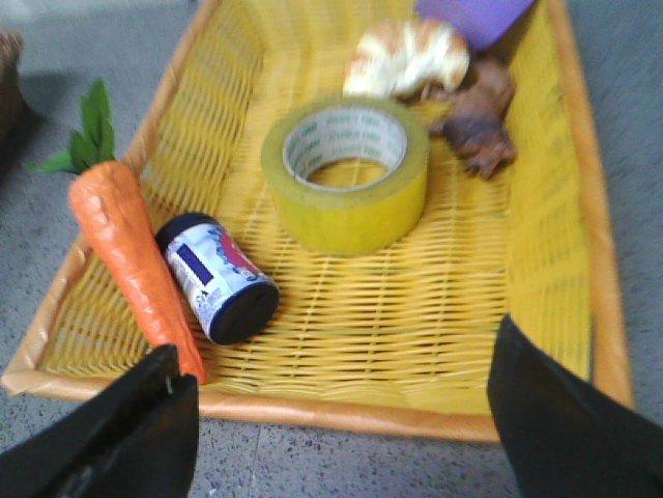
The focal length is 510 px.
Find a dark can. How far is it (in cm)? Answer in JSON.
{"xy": [233, 298], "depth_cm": 27.6}
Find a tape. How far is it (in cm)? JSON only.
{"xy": [335, 220], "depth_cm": 30.9}
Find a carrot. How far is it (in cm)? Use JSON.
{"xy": [107, 202], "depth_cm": 28.8}
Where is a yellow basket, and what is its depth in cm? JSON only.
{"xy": [376, 344], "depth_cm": 29.6}
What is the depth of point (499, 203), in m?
0.34
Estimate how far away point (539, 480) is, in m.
0.09
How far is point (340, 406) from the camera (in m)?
0.22
